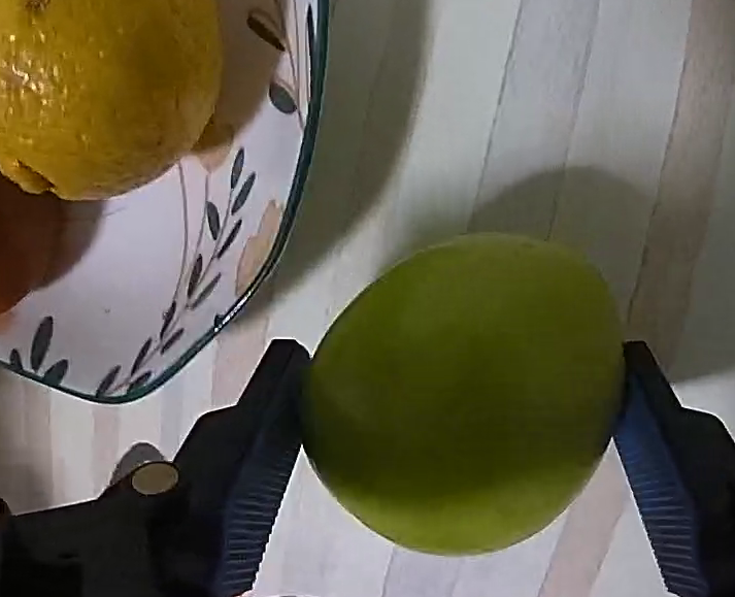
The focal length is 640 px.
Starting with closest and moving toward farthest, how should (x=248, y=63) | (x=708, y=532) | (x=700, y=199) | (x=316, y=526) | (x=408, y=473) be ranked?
1. (x=708, y=532)
2. (x=408, y=473)
3. (x=700, y=199)
4. (x=248, y=63)
5. (x=316, y=526)

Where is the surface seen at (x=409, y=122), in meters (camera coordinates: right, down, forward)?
(0.009, -0.039, 0.139)

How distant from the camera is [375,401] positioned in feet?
0.319

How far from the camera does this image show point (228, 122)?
0.145 metres

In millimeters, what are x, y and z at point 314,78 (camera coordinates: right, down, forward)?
(-10, -40, 113)

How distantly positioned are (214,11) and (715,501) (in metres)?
0.121

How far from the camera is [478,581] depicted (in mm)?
148

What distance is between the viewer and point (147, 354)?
14.6 cm

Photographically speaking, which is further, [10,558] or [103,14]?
[103,14]

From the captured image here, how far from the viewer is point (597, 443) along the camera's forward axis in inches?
3.89

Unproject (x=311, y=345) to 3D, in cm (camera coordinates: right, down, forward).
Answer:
(-1.4, 1.2, 15.6)

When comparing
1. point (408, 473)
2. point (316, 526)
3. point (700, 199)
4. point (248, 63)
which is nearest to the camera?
point (408, 473)

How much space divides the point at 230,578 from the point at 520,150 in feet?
0.329

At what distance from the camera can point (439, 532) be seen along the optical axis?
102mm

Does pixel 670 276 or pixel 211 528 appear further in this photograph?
pixel 670 276

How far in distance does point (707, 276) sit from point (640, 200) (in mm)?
22

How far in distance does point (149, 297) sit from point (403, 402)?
0.087 meters

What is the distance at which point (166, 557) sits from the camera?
2.95 inches

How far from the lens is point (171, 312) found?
148 millimetres

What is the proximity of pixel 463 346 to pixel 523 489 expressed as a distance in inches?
1.00

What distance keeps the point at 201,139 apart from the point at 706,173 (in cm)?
11.7

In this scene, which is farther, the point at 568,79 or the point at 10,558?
the point at 568,79

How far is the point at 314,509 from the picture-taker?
16.3cm
